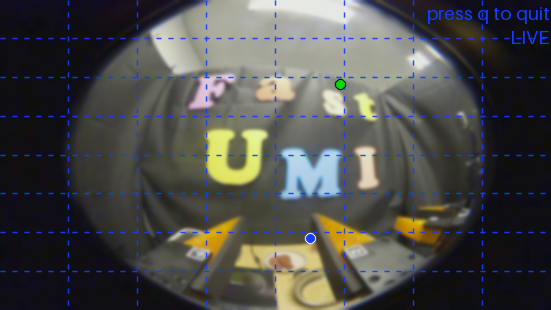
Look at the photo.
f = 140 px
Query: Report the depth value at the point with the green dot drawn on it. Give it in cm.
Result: 95.3
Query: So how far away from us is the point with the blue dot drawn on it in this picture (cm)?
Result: 67.2
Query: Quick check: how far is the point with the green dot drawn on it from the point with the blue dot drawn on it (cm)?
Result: 137.2
